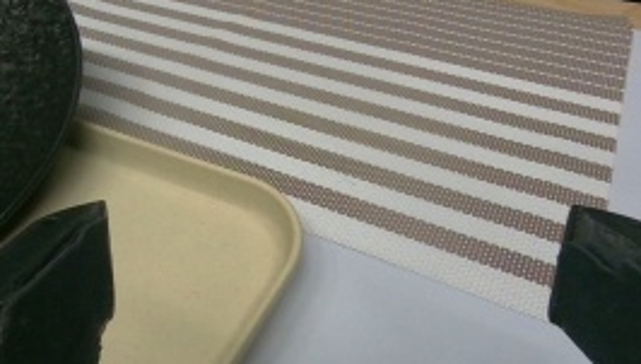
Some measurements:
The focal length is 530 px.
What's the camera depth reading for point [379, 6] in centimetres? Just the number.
35.5
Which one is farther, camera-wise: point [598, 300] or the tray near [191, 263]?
tray near [191, 263]
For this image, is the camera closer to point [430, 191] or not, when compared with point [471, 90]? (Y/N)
Y.
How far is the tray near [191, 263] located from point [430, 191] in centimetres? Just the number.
10.0
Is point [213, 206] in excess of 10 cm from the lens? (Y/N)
Y.
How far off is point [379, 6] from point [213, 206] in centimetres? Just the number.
21.2
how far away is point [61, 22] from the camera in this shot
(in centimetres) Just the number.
22.4
